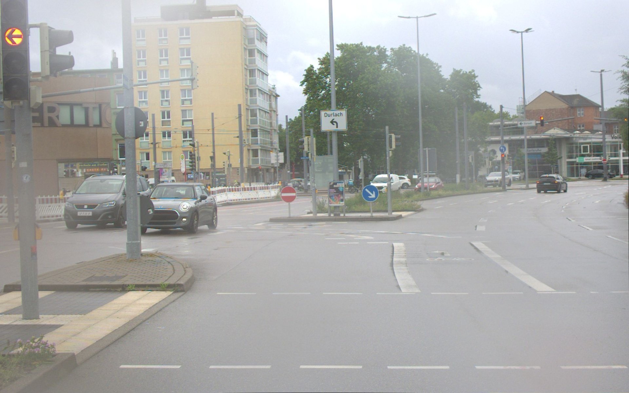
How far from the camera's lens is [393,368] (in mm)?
9079

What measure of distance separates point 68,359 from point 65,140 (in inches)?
2190

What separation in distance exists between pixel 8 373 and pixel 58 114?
56.1 m

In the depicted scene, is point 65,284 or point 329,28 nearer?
point 65,284

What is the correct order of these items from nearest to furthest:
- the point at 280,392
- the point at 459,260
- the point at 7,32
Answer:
the point at 280,392 → the point at 7,32 → the point at 459,260

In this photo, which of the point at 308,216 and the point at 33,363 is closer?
the point at 33,363

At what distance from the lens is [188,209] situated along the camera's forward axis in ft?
105

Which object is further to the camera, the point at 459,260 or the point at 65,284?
the point at 459,260

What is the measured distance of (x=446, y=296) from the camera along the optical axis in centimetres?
1476

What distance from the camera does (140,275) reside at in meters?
16.6

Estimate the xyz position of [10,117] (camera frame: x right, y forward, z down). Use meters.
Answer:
(-12.87, 47.84, -3.19)

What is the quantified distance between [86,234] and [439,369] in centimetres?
2226

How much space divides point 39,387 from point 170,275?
8831mm

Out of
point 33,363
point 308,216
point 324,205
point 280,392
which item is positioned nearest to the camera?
point 280,392

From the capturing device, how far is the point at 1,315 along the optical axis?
12489 millimetres

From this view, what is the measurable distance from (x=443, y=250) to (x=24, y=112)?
28.8 meters

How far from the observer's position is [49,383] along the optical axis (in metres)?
8.08

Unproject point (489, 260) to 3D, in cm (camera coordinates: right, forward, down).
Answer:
(325, 2063, 125)

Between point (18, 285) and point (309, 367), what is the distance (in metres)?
7.25

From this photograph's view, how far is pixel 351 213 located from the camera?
3994 centimetres

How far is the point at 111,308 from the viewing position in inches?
521

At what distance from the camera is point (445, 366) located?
9.32 metres

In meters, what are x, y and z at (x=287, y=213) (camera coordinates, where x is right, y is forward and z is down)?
(-0.89, 40.00, 0.75)
